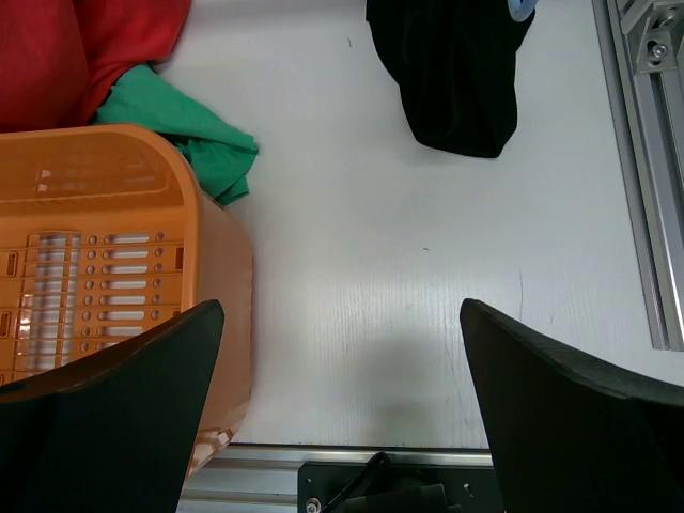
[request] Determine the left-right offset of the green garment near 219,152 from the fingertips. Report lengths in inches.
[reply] For the green garment near 219,152: 5.0 in left.
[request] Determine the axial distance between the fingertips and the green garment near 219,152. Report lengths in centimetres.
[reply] 27.6 cm in the pointing direction.
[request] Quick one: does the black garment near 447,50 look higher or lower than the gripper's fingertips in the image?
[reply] In the image, the black garment near 447,50 appears higher than the gripper's fingertips.
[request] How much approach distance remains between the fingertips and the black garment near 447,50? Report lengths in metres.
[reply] Roughly 0.189 m ahead of the tips.
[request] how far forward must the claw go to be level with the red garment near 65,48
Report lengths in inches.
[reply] Approx. 11.8 in.
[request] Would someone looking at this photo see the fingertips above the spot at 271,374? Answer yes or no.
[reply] Yes.
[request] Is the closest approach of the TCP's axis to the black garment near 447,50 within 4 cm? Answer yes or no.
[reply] no
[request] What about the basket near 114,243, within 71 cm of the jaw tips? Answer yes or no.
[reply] yes
